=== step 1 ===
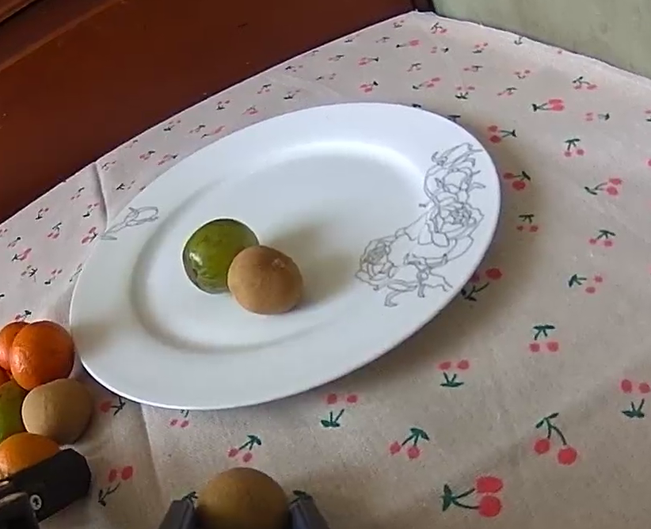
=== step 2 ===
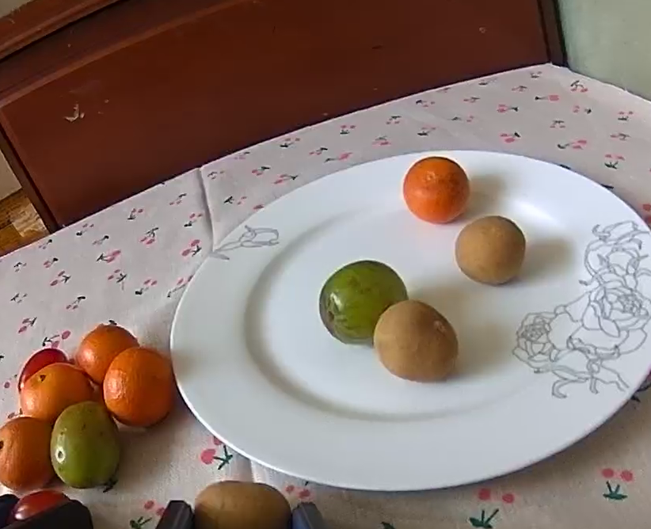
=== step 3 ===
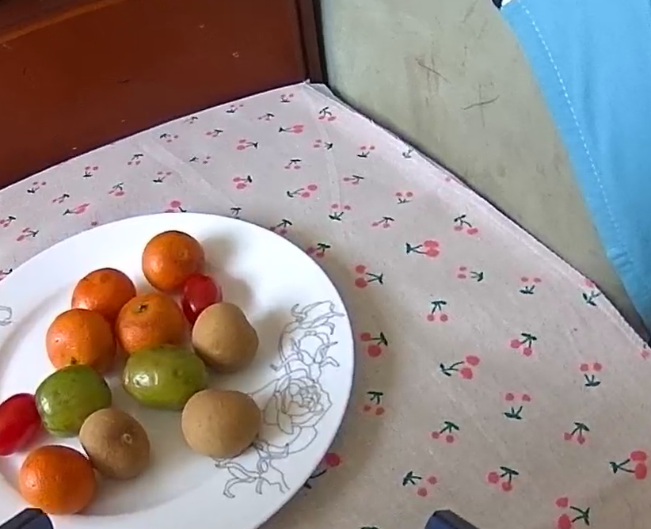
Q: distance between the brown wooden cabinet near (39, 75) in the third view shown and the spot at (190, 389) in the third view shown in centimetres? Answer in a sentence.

The distance of the brown wooden cabinet near (39, 75) in the third view shown from the spot at (190, 389) in the third view shown is about 28.0 centimeters.

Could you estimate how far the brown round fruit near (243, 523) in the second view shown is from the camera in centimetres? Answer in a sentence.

The image puts the brown round fruit near (243, 523) in the second view shown at a depth of 12.6 centimeters.

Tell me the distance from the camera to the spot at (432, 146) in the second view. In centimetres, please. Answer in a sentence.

The camera sees the spot at (432, 146) in the second view at a depth of 34.7 centimeters.

